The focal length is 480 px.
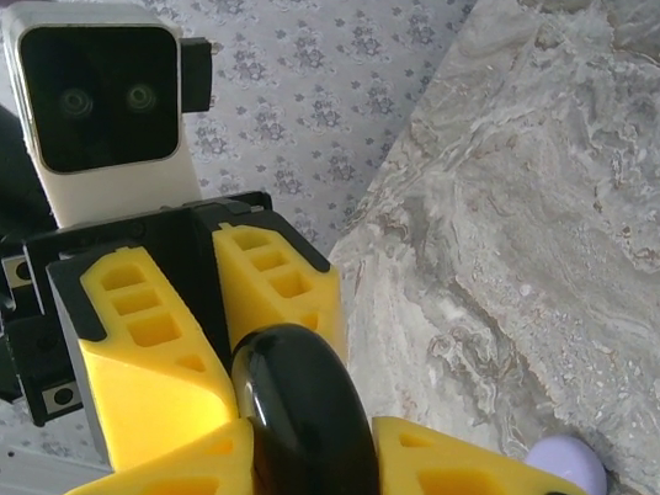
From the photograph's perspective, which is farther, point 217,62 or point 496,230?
point 217,62

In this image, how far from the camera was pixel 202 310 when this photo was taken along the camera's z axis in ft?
0.554

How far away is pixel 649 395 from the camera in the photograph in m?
0.285

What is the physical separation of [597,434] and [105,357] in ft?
1.009

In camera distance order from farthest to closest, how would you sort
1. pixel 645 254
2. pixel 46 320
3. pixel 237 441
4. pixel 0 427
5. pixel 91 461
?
1. pixel 91 461
2. pixel 0 427
3. pixel 645 254
4. pixel 46 320
5. pixel 237 441

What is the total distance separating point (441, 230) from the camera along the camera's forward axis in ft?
1.719

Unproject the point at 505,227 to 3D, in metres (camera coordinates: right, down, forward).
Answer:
(0.160, -0.018, 0.444)

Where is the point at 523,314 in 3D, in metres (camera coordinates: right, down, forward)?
(0.154, 0.054, 0.386)

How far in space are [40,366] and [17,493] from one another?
38.0 centimetres

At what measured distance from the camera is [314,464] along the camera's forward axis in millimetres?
74

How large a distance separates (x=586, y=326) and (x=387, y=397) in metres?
0.213

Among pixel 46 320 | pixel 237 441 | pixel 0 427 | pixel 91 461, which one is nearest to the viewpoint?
pixel 237 441

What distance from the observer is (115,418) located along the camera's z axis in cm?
10.4

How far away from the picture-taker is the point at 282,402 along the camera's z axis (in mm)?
81

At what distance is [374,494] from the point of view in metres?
0.074

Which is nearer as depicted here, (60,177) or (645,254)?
(60,177)

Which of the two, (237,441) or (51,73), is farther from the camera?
(51,73)

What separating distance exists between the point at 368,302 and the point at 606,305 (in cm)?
29.2

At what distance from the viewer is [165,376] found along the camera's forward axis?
3.88 inches

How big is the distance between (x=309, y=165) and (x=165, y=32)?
0.611 metres

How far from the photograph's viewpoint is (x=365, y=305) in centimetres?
58.9

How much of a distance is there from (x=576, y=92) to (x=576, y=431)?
0.965 feet

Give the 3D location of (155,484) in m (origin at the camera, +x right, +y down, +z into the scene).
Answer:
(-0.025, 0.034, 0.067)
